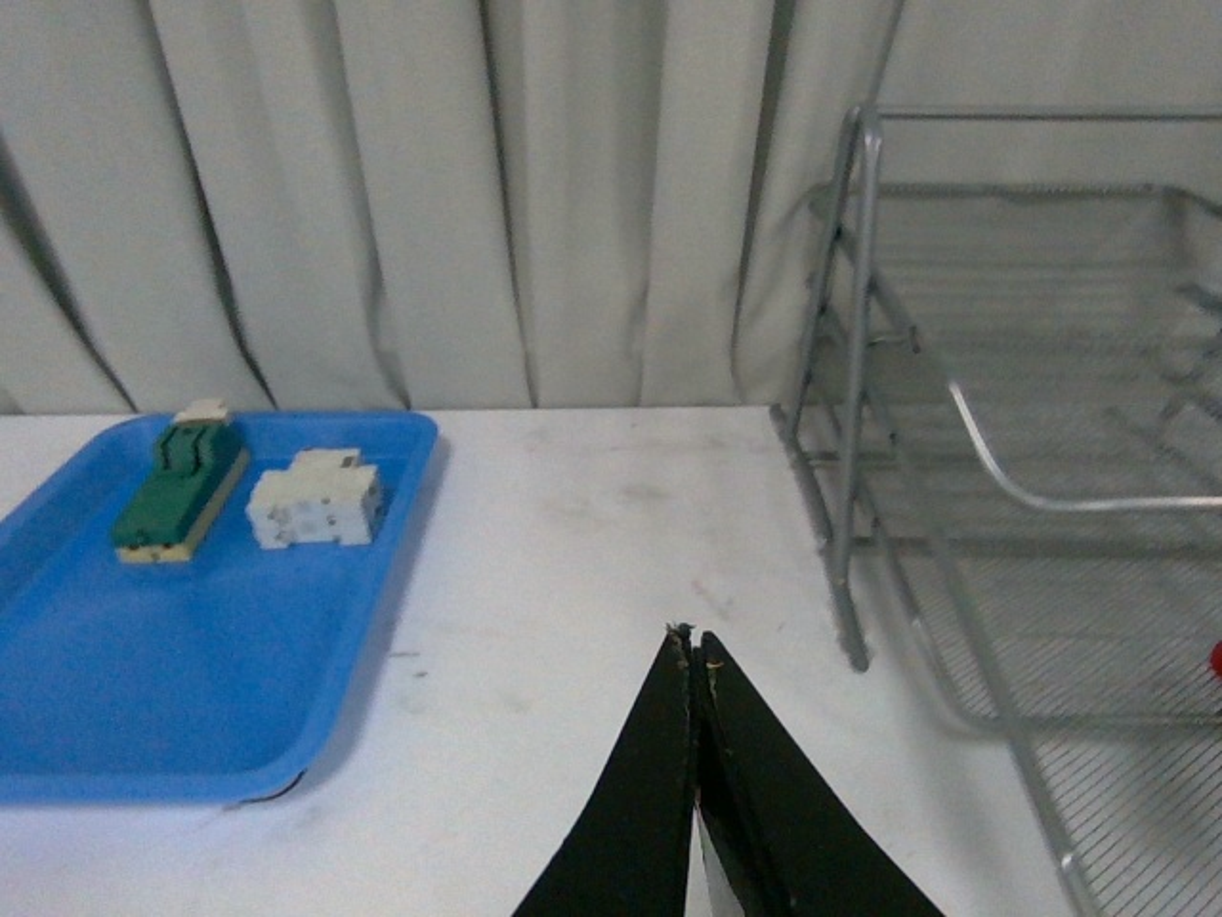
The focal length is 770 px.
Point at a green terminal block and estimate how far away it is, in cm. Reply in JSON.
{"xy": [174, 490], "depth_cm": 51.5}
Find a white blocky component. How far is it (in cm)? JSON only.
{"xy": [317, 501], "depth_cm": 49.3}
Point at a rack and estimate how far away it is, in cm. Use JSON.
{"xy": [858, 476], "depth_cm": 43.9}
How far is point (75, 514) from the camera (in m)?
0.531
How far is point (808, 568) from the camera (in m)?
0.493
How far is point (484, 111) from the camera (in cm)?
49.8
